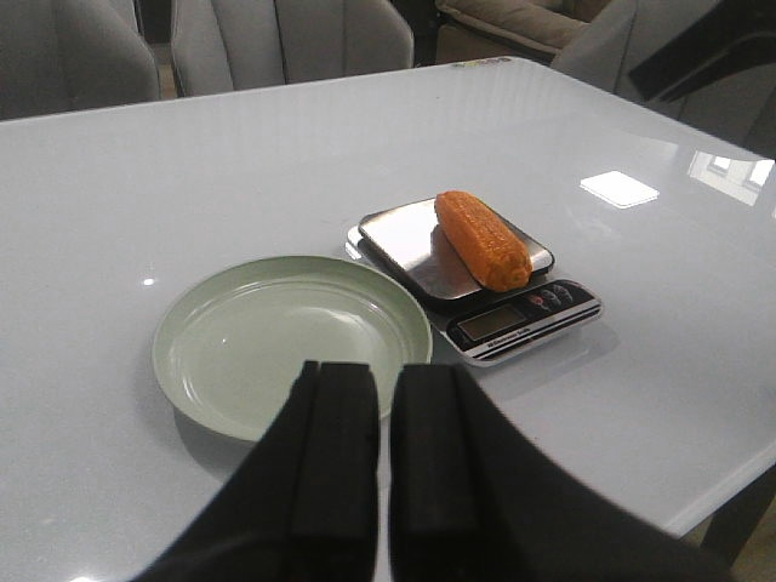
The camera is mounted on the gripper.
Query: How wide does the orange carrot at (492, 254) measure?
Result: Roughly 47 millimetres.
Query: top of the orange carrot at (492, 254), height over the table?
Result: Its top is 76 millimetres up.
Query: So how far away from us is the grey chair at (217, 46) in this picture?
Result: I'd estimate 1118 millimetres.
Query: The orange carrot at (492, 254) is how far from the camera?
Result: Estimated at 455 millimetres.
